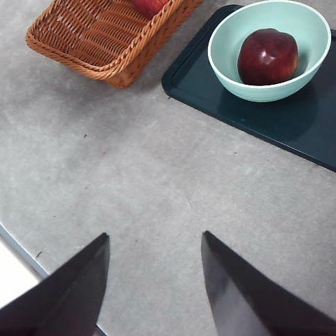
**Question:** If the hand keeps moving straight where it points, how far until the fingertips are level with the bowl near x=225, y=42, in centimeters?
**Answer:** 28.9

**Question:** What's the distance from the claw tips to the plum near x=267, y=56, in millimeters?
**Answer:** 269

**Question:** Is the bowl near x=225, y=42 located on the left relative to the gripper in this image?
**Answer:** No

